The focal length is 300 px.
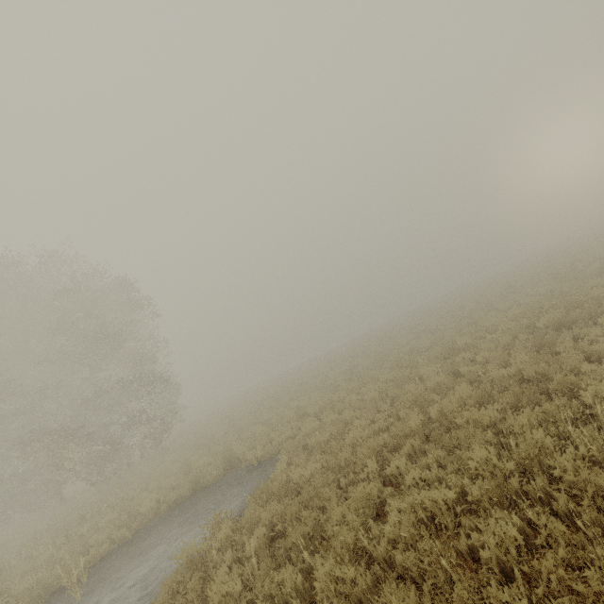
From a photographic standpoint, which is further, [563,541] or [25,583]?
[25,583]

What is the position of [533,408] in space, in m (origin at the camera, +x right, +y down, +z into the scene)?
(4.59, 2.10, 5.98)

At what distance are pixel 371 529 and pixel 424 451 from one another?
262 centimetres

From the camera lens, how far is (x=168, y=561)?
7422mm

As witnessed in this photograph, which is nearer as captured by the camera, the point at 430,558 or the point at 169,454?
the point at 430,558

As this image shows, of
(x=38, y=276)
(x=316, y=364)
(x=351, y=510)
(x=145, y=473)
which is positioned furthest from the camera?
(x=316, y=364)

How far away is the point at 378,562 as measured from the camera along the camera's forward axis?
436 cm

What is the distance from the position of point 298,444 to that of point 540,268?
27.6 m

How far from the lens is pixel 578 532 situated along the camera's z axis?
3.35 m

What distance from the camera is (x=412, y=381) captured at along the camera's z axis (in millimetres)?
11359

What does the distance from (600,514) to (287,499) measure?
5.24m

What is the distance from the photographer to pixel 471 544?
3785mm

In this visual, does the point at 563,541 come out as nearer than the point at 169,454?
Yes

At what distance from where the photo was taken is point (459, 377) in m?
9.94

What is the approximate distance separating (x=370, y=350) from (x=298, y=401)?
9.88 m

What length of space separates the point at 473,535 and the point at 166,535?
29.3 ft

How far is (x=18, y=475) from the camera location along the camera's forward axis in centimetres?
1864

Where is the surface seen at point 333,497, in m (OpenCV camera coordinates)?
(0.61, 3.77, 5.82)

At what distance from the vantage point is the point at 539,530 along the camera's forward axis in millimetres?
3479

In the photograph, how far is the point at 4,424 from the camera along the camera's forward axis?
17.4 metres

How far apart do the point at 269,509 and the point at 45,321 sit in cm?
2091

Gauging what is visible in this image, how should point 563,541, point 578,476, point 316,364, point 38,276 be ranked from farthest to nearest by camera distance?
point 316,364, point 38,276, point 578,476, point 563,541
